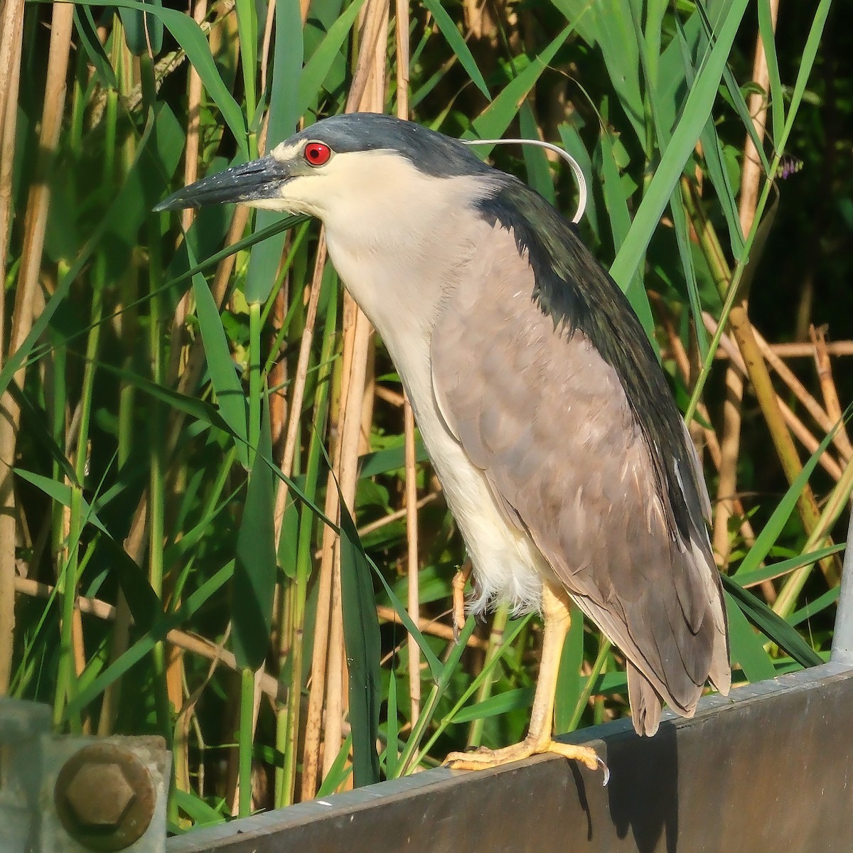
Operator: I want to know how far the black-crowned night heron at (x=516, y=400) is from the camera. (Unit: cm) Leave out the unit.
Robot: 100
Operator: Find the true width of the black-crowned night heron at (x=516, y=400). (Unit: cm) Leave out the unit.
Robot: 14
